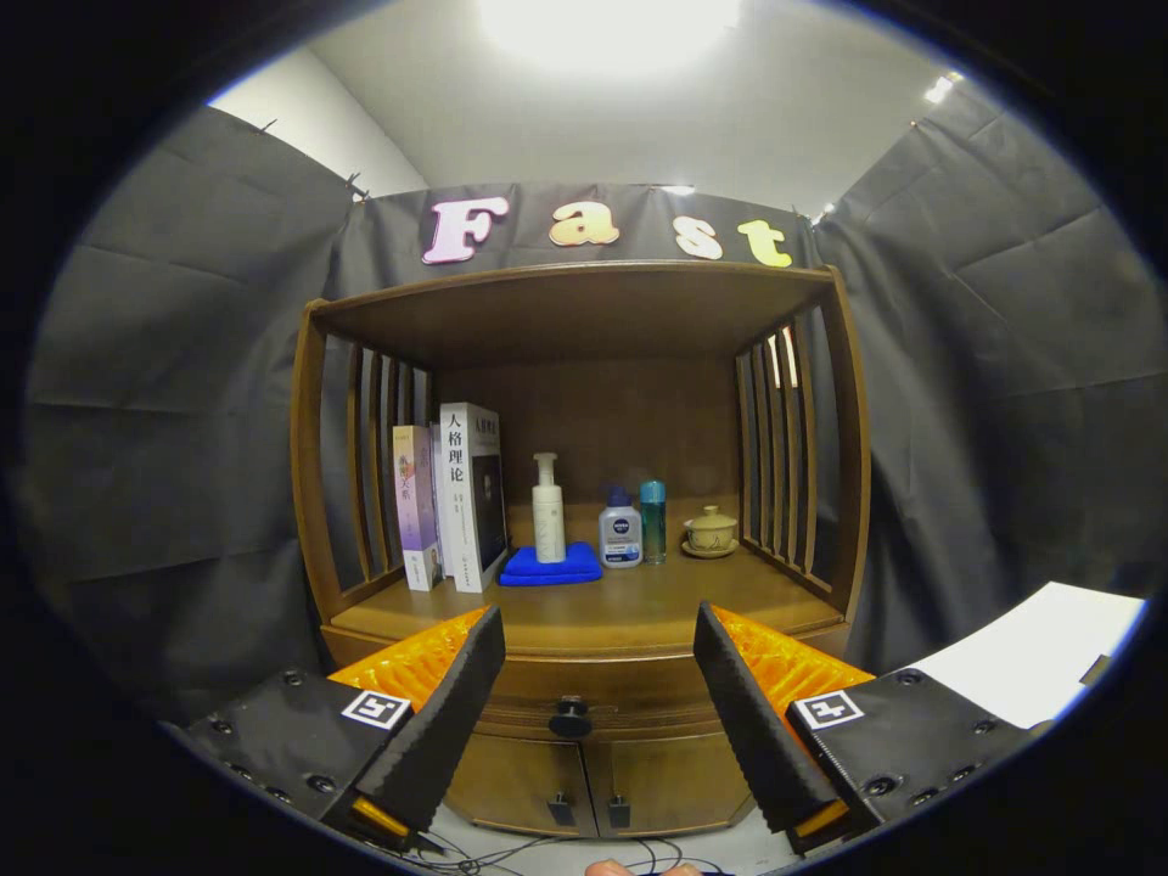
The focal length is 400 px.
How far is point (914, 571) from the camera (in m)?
0.744
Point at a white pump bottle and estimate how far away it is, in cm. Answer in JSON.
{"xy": [546, 494], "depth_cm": 54.4}
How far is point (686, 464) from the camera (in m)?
0.646
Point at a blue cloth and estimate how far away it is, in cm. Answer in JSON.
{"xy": [526, 573], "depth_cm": 48.0}
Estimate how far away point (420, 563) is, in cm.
43.4
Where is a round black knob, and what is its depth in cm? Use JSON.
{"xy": [568, 725], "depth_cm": 27.0}
